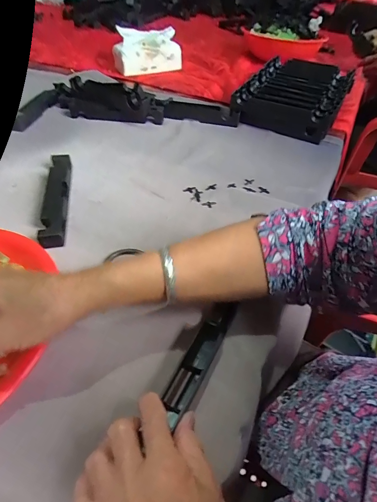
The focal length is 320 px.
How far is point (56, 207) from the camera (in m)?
0.450
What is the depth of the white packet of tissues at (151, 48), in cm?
82.7
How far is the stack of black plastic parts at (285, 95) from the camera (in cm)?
69.2
